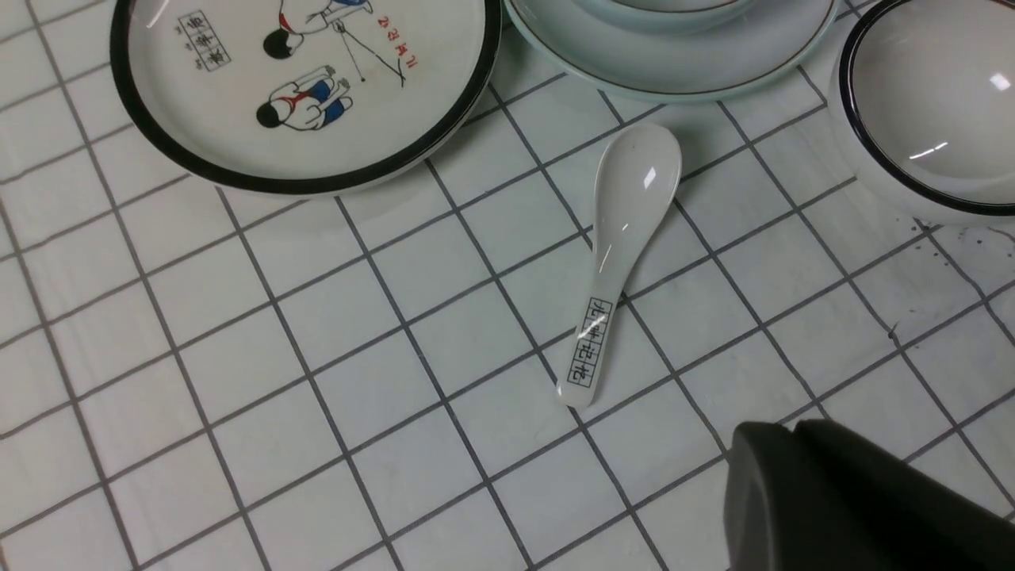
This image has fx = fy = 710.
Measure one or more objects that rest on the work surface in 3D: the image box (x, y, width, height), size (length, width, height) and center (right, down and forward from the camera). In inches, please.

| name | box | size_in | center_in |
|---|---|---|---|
| white ceramic spoon | [557, 124, 125, 284] | [5.0, 1.4, 1.0] | [2.0, -0.3, 12.6] |

